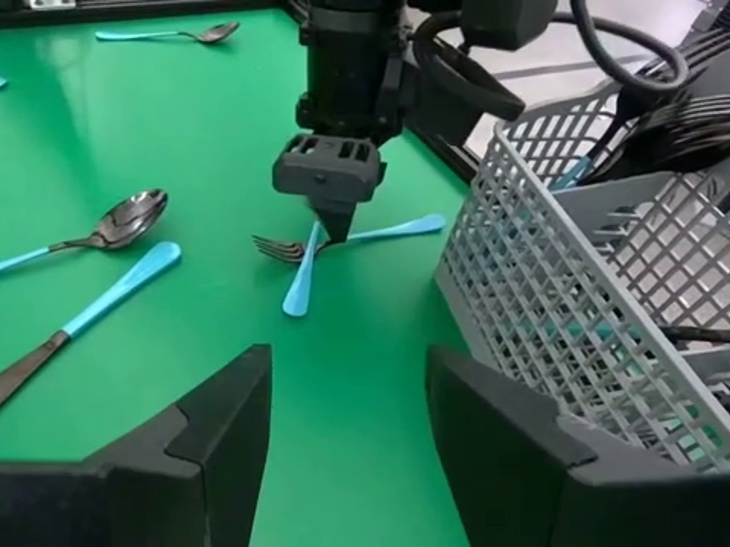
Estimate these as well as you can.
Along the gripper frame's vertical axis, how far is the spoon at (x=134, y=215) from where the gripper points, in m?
0.030m down
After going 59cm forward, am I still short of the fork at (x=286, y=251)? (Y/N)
N
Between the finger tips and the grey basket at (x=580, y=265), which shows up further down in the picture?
the finger tips
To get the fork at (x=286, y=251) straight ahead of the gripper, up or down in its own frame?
down
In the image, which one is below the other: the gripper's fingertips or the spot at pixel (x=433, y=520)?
the spot at pixel (x=433, y=520)
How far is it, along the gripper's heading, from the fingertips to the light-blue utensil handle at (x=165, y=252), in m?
about 0.256m
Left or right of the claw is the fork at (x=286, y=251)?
left
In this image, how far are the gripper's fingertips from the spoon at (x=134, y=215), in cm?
about 29.5cm
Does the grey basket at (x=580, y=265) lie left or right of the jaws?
right
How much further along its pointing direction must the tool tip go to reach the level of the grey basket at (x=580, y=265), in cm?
about 13.0cm
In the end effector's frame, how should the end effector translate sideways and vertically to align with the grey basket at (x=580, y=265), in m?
0.124m right; 0.023m down
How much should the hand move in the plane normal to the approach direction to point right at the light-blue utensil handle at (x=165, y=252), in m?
0.115m left; 0.058m down
